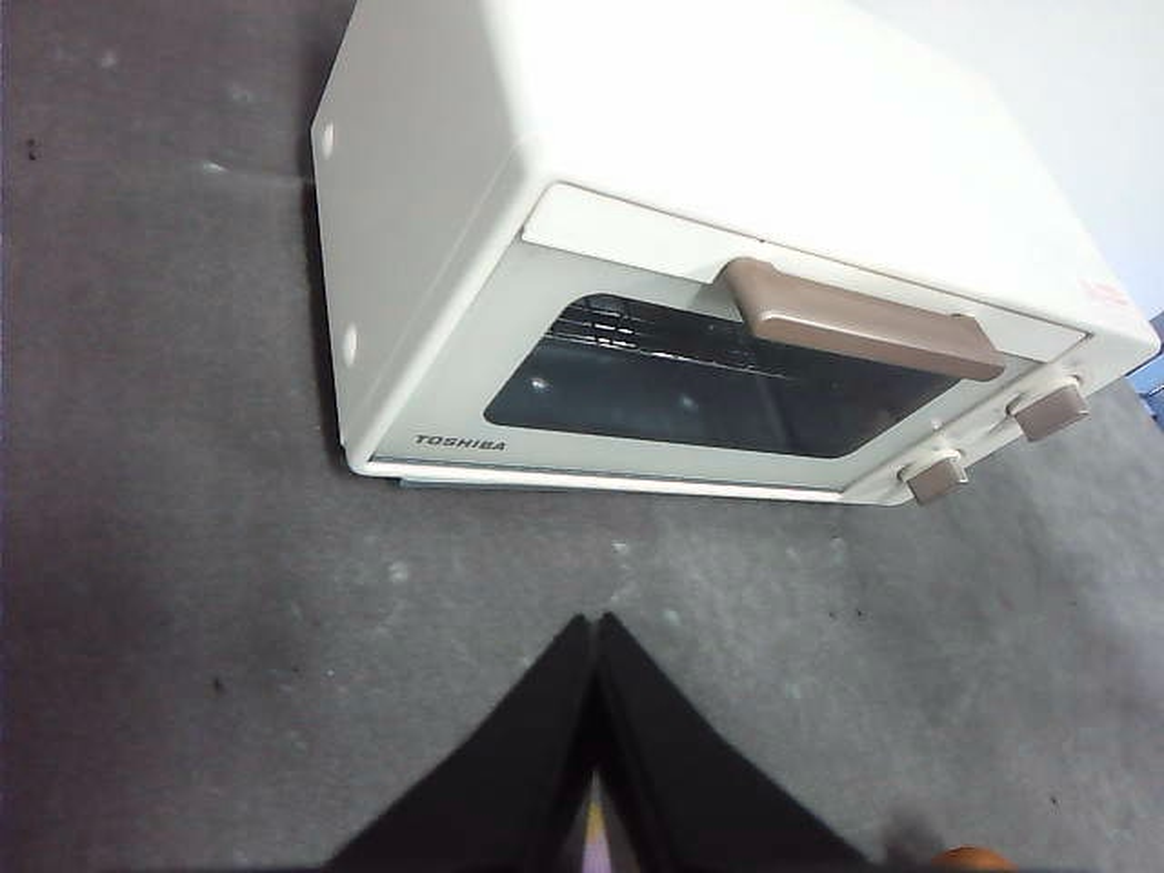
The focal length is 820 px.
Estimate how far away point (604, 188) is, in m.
0.235
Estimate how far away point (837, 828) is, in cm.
41.1
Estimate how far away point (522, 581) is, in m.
0.394
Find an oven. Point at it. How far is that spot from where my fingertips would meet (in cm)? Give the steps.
Where the fingertips would meet: at (602, 635), depth ≈ 12.3 cm
Oven: at (730, 235), depth ≈ 26.4 cm
Forward = object depth - fingertip depth = 26.4 - 12.3 = 14.1 cm
Right of the fingertips ≈ 4.2 cm
Down from the fingertips ≈ -9.4 cm
Distance = √(forward² + right² + down²) = √(14.1² + 4.2² + (-9.4)²) = 17.5 cm
